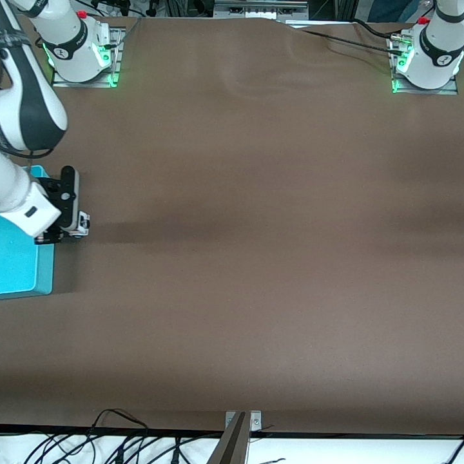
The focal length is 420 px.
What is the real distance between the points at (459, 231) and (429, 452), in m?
0.543
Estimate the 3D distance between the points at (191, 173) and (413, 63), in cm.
71.1
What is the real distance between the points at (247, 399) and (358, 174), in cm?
65.3
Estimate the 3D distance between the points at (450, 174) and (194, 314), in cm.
78.6
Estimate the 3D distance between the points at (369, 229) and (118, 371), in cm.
71.9
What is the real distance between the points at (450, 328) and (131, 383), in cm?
77.6
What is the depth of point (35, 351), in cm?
100.6
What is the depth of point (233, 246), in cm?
109.2
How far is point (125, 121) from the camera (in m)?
1.209
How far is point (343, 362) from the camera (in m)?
0.997
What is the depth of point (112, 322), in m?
1.030
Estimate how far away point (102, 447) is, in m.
0.949
